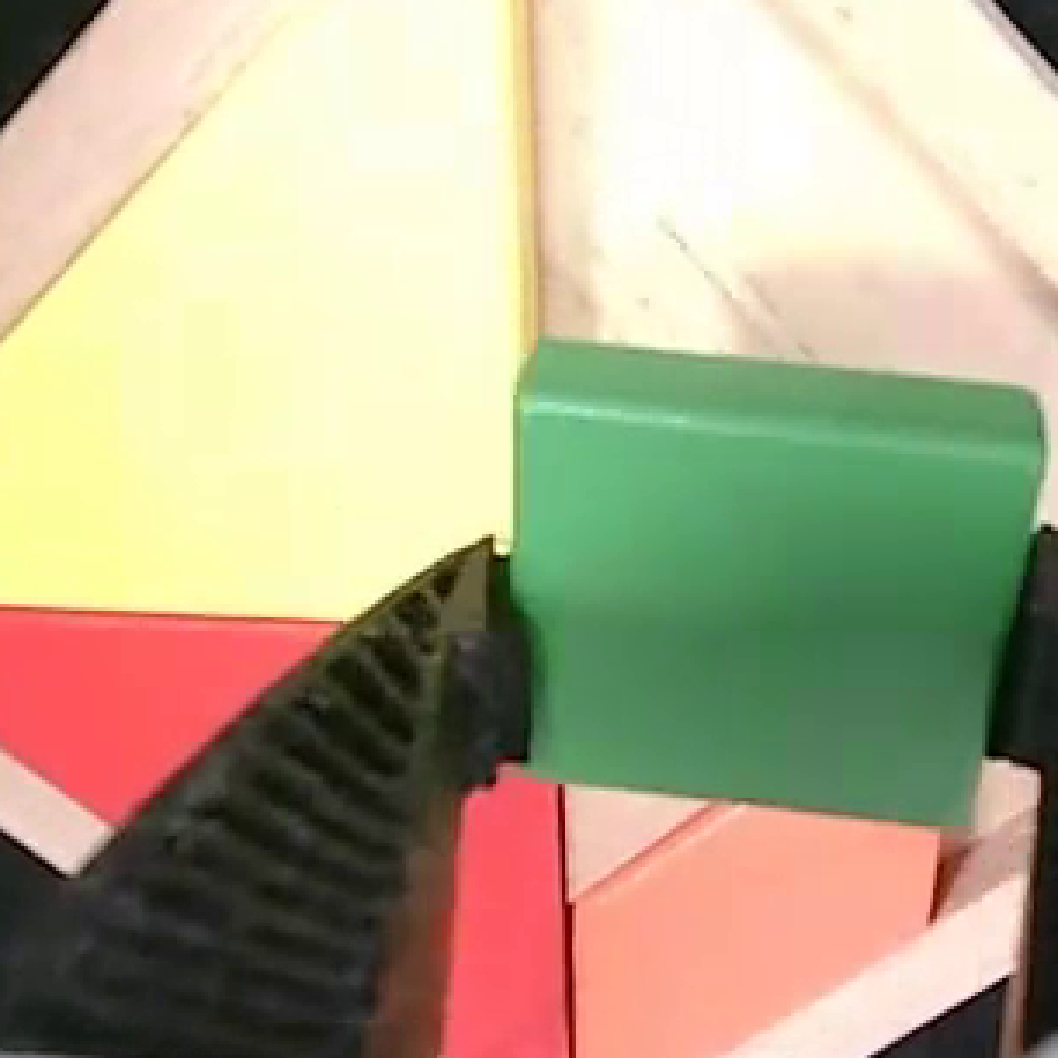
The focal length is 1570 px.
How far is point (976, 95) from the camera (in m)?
0.124
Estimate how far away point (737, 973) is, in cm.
16.7
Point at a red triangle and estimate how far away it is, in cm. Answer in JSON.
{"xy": [147, 688], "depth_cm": 15.3}
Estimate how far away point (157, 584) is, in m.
0.148
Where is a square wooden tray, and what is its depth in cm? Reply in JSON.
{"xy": [1011, 168], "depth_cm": 12.6}
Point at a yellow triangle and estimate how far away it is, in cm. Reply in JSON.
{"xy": [286, 376], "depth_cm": 13.8}
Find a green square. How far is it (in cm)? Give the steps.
Location: (775, 584)
Edge pixels: (510, 557), (1010, 611)
Span in the image = sqrt((1010 - 510)^2 + (611 - 557)^2) = 503 px
Real span ≈ 3.7 cm
Depth = focal length * real span / span in the image = 1570 * 3.7 / 503 = 11.5 cm
